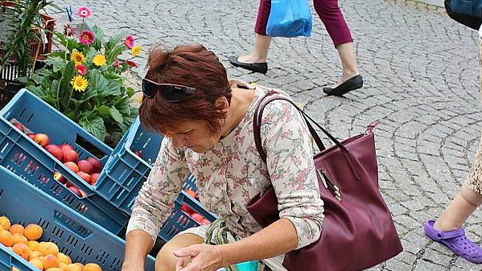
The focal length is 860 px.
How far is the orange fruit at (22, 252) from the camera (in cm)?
354.9
